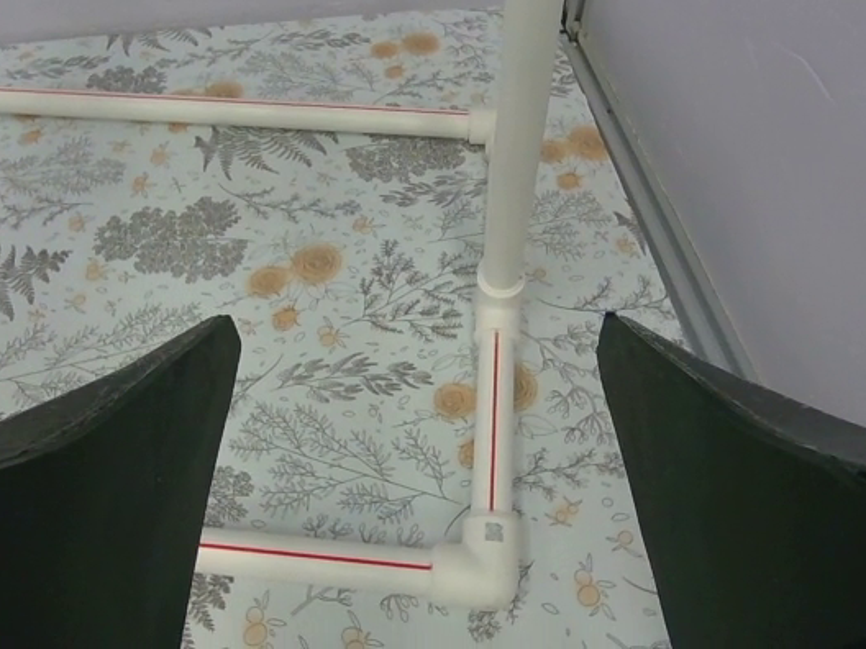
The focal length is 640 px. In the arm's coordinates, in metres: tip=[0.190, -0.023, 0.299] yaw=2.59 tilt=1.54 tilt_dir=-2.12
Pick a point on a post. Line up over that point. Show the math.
Post: at (535, 59)
Spot straight below the gripper: (425, 577)
Offset right in the picture ~ 0.054 m
Offset up in the picture ~ 0.170 m
Picture right, in the arm's axes = (cos(yaw), sin(yaw)) = (cos(2.59), sin(2.59)) = (-0.852, 0.524)
Picture up, in the arm's axes = (-sin(yaw), cos(yaw)) = (-0.524, -0.852)
Move = offset right * picture right + offset up * picture up = 0.054 * (-0.852, 0.524) + 0.170 * (-0.524, -0.852) = (-0.135, -0.117) m
Goal = tip + move = (0.190, -0.023) + (-0.135, -0.117) = (0.055, -0.140) m
Length of the move = sqrt((-0.135)**2 + (-0.117)**2) = 0.179 m
Already lined up (within 0.02 m)? 0.179 >= 0.02, so no
